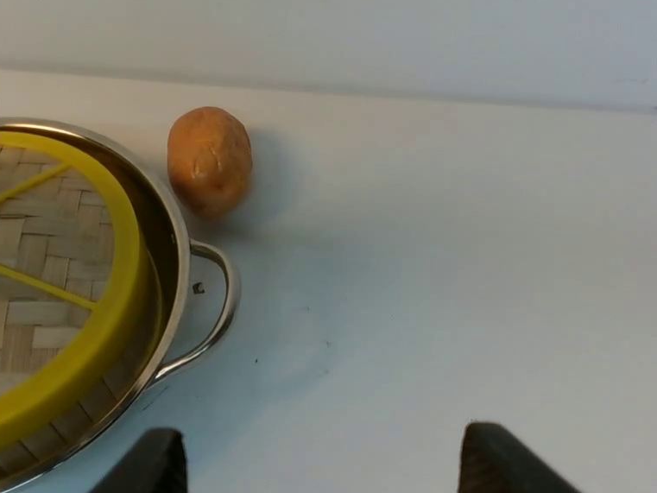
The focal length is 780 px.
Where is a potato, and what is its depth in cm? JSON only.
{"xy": [209, 160], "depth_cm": 54.1}
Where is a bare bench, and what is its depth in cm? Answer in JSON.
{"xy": [502, 281], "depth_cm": 54.6}
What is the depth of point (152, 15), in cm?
61.6
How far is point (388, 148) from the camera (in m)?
0.615
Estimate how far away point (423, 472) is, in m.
0.476
